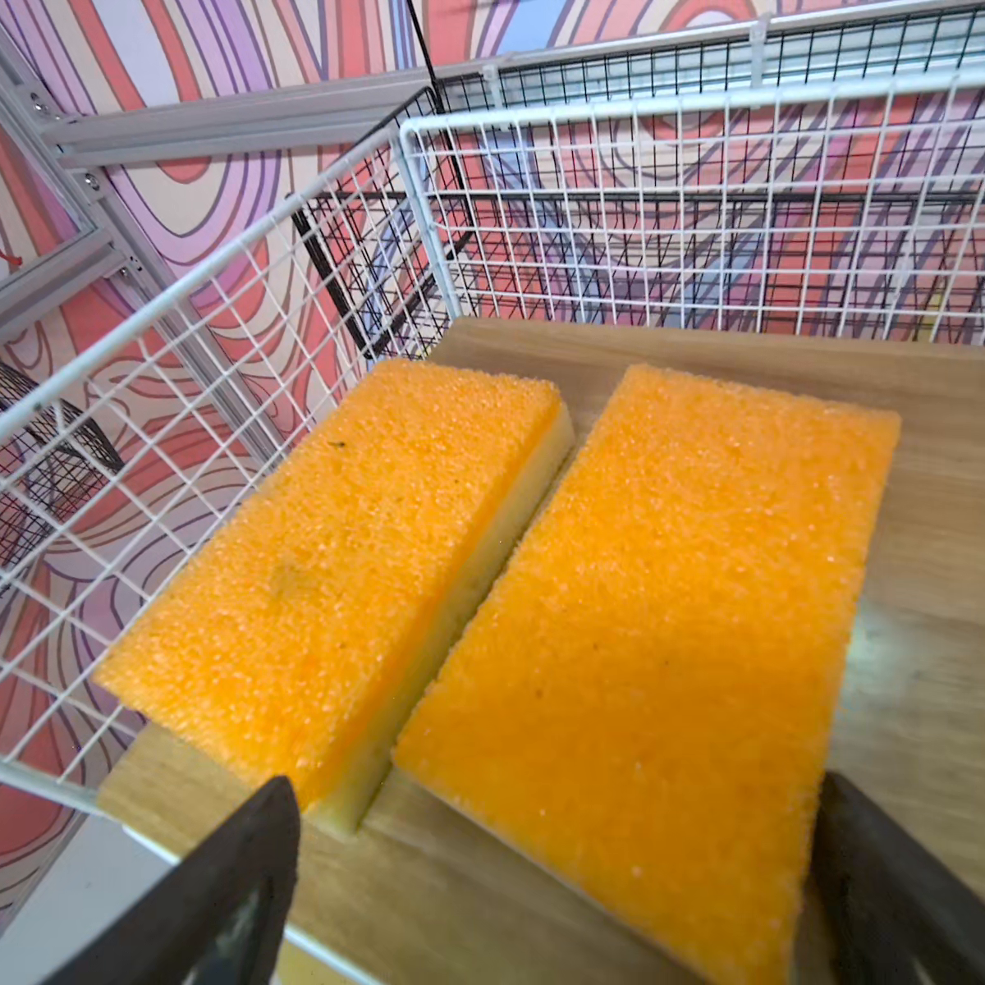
To line the hand up with the orange sponge at 652,647, how far left or right, and how far up or down? 18 millimetres right, 17 millimetres up
From the fingertips, how far forward (along the gripper axis) is the orange sponge at 652,647? approximately 19 millimetres
